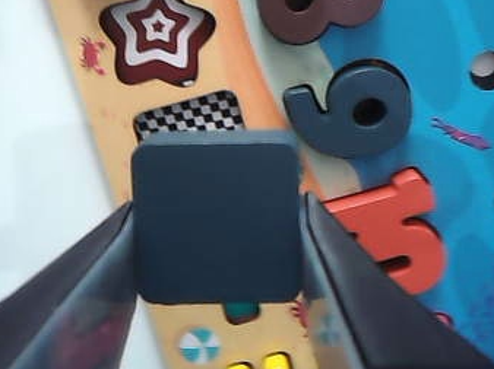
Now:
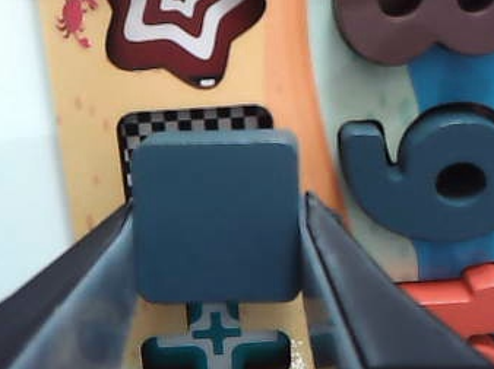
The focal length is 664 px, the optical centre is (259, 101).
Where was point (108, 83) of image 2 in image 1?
[122, 96]
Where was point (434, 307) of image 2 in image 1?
[374, 203]
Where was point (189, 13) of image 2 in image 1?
[166, 39]
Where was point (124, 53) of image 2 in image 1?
[129, 74]
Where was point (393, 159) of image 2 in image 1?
[324, 108]
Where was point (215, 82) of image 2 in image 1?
[193, 81]
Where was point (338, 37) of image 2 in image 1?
[267, 33]
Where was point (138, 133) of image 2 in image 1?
[147, 127]
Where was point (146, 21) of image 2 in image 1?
[139, 50]
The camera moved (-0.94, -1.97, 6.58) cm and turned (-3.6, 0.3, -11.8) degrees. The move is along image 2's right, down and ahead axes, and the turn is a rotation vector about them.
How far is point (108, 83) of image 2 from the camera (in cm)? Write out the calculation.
In image 1: (122, 96)
Lens distortion: small
Corrected for the turn = (122, 96) rotated by (3.6, -0.3, 11.8) degrees = (126, 26)
Shift in y = 26 - 83 = -57 px
Pixels from centre = 26 - 101 = -75 px
Depth = (focal length * move down - pixels from centre * move ahead) / shift = (664 * (-1.97) - (-75) * 6.58) / (-57) = (-1308.08 - (-493.5)) / (-57) = -814.58 / (-57) = 14.3 cm
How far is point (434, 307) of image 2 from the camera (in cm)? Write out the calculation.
In image 1: (374, 203)
Lens distortion: small
Corrected for the turn = (374, 203) rotated by (3.6, -0.3, 11.8) degrees = (351, 182)
Shift in y = 182 - 307 = -125 px
Pixels from centre = 182 - 101 = 81 px
Depth = (focal length * move down - pixels from centre * move ahead) / shift = (664 * (-1.97) - 81 * 6.58) / (-125) = (-1308.08 - 532.98) / (-125) = -1841.06 / (-125) = 14.7 cm
